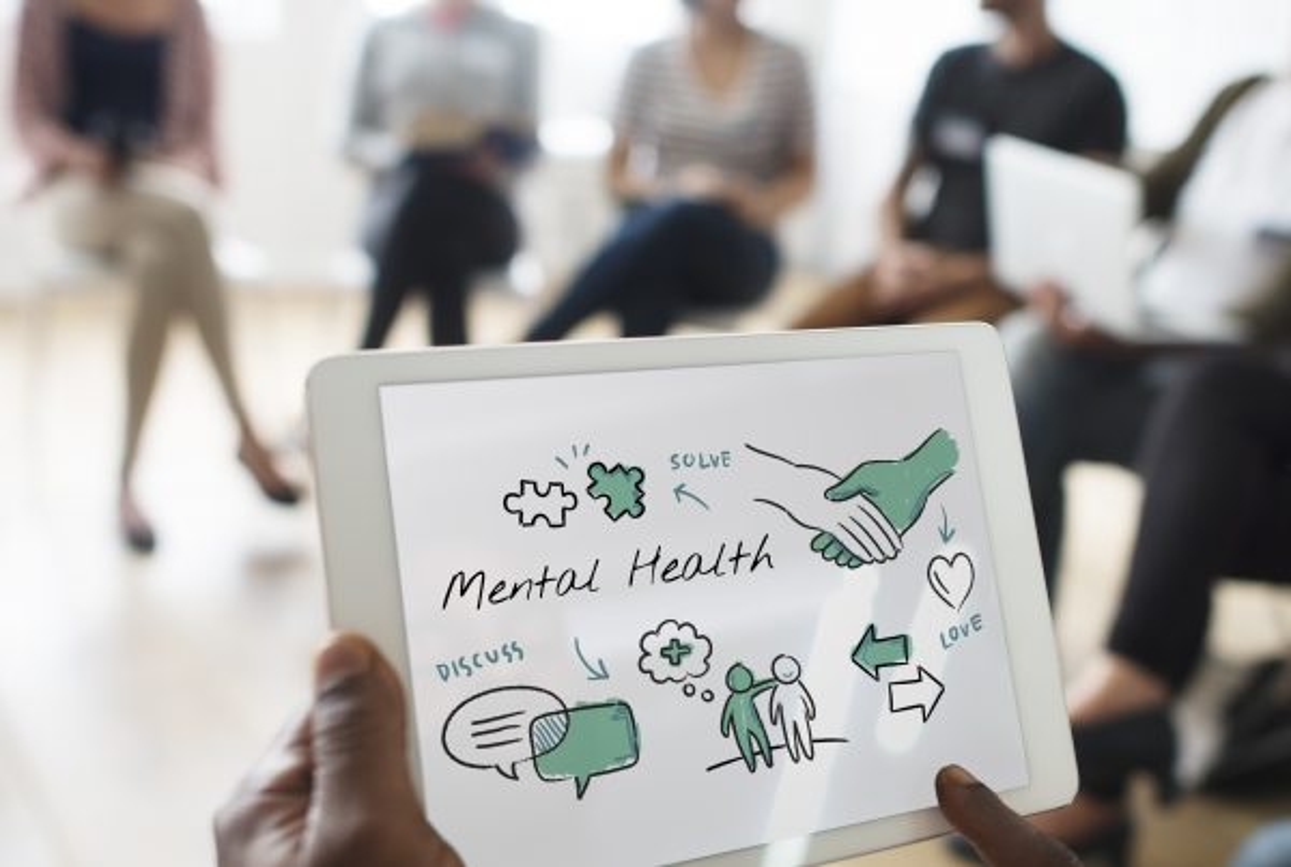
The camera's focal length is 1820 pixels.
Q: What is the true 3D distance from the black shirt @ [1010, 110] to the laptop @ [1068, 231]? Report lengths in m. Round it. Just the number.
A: 0.6
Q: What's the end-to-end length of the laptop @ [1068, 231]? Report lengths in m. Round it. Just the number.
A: 0.4
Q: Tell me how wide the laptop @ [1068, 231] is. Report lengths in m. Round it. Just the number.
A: 0.3
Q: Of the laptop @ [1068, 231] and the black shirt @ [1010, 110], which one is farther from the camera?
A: black shirt
